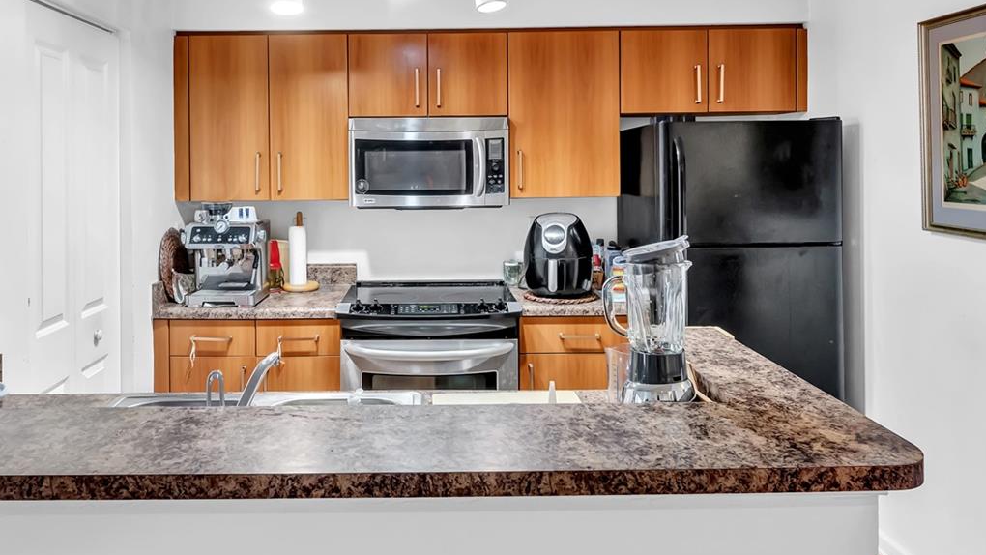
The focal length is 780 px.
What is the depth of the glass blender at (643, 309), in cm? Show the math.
Edge pixels: (645, 245), (650, 404)
True size ≈ 29.5 cm
Apparent size = sqrt((650 - 645)^2 + (404 - 245)^2) = 159 px
Depth = focal length * true size / apparent size = 780 * 29.5 / 159 = 144.7 cm
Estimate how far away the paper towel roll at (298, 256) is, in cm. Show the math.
Edge pixels: (297, 225), (298, 288)
True size ≈ 29.5 cm
Apparent size = sqrt((298 - 297)^2 + (288 - 225)^2) = 63 px
Depth = focal length * true size / apparent size = 780 * 29.5 / 63 = 365.2 cm
